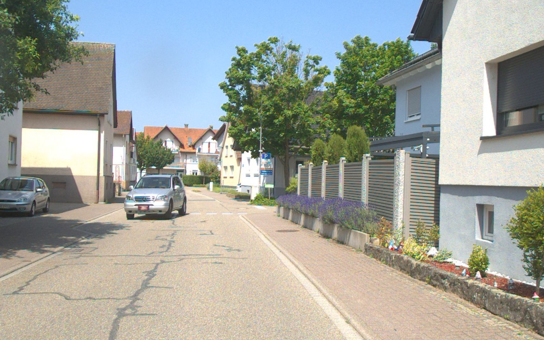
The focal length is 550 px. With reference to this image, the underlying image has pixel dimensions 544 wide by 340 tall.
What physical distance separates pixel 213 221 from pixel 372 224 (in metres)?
10.3

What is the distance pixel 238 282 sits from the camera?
859 centimetres

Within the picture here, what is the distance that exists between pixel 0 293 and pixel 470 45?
8.72m

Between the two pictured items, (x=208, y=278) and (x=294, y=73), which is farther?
(x=294, y=73)

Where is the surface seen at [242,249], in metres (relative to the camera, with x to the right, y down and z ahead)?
(-0.70, 1.78, 12.89)

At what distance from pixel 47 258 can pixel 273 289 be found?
18.7 feet

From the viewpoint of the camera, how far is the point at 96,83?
116 ft

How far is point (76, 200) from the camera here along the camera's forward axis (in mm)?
33579

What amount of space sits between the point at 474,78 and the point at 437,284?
394cm

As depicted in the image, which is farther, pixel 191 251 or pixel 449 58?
pixel 191 251

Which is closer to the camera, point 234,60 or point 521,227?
point 521,227

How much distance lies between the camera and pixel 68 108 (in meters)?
33.5

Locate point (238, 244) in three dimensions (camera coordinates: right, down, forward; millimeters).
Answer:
(-845, 1792, 13879)

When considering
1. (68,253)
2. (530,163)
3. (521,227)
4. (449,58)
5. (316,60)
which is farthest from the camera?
(316,60)

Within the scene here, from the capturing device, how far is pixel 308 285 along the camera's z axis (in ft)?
27.6

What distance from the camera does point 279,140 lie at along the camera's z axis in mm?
35634

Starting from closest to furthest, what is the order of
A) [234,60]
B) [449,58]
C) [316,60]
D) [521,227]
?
1. [521,227]
2. [449,58]
3. [316,60]
4. [234,60]

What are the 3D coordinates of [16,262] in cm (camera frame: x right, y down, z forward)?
(-493, 170, 1050)

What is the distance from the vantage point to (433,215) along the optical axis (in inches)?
466

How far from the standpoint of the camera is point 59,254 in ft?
39.7

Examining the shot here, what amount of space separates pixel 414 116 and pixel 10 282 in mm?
18727

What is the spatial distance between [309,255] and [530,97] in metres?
5.12

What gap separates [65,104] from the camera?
33557 millimetres
